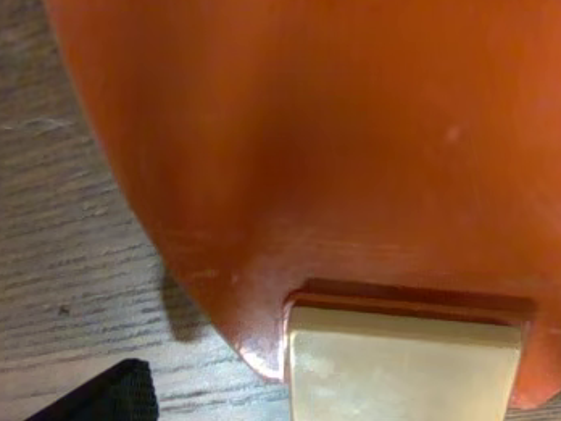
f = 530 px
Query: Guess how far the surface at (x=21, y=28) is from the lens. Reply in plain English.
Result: The range from the camera to the surface at (x=21, y=28) is 0.08 metres.
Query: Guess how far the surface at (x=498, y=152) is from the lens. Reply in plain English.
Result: The range from the camera to the surface at (x=498, y=152) is 0.06 metres.
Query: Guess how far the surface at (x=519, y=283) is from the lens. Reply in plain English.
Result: The range from the camera to the surface at (x=519, y=283) is 0.07 metres.
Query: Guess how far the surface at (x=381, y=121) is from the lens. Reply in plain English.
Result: The range from the camera to the surface at (x=381, y=121) is 0.06 metres.
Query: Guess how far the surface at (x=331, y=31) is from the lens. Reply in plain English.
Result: The range from the camera to the surface at (x=331, y=31) is 0.06 metres.
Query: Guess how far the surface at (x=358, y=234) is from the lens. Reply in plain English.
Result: The range from the camera to the surface at (x=358, y=234) is 0.07 metres.
